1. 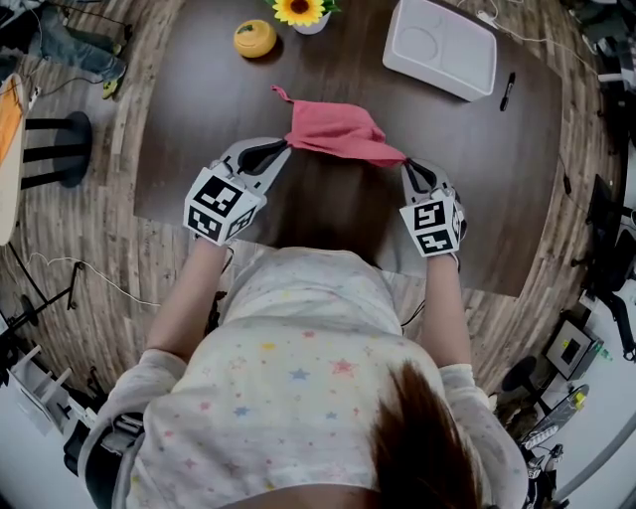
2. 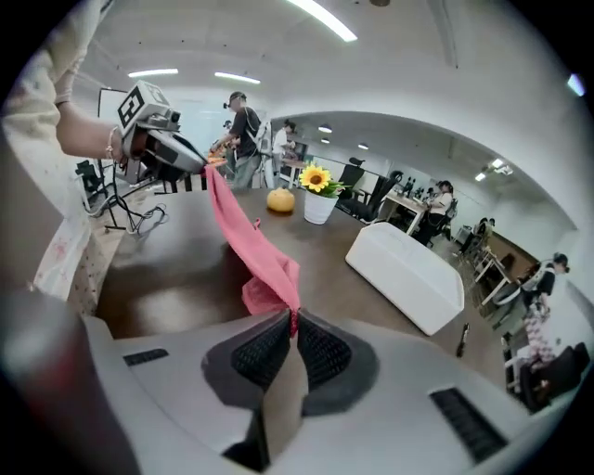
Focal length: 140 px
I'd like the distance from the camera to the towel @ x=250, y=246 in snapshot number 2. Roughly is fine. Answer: Around 157mm.
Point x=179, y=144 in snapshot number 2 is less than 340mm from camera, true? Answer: Yes.
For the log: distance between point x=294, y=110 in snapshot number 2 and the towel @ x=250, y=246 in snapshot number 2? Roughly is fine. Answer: Around 5043mm.
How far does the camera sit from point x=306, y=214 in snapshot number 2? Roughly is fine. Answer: Around 464mm.
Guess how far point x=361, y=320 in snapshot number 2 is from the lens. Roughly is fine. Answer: Around 203mm.
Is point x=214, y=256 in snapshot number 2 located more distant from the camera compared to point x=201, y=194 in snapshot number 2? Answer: No.
